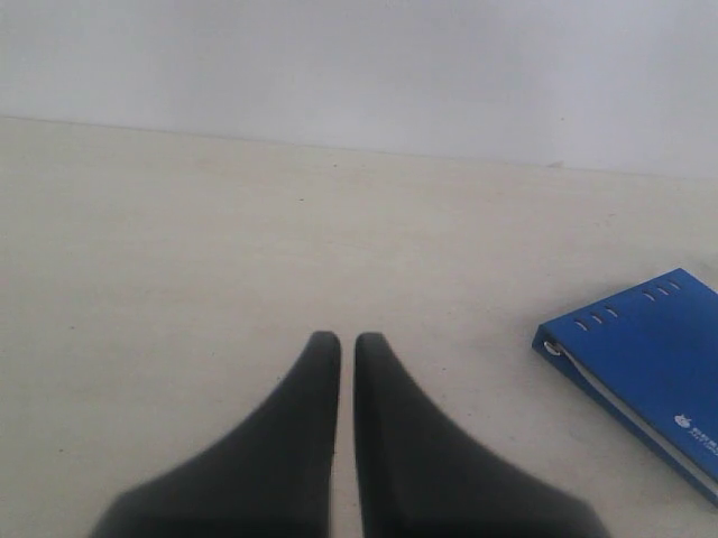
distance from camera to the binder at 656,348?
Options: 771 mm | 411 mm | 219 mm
411 mm

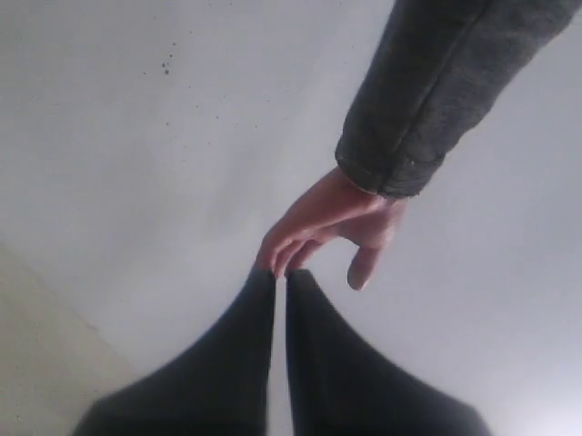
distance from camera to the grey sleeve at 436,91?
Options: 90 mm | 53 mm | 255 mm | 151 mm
255 mm

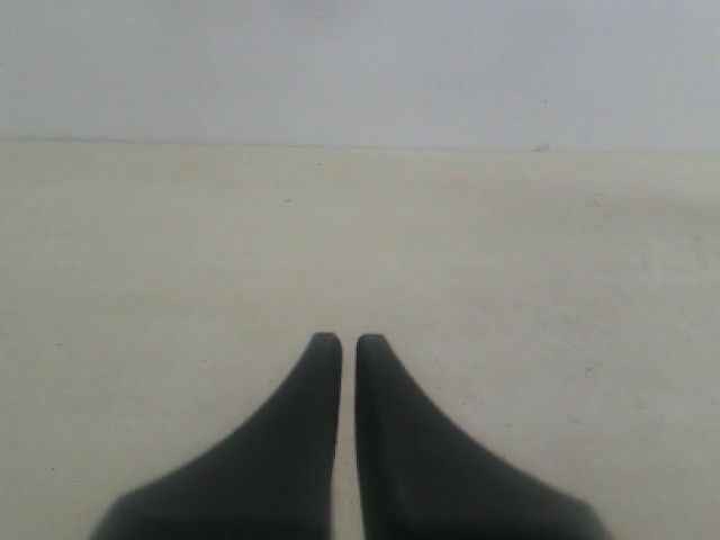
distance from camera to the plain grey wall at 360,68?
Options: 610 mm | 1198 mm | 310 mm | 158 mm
610 mm

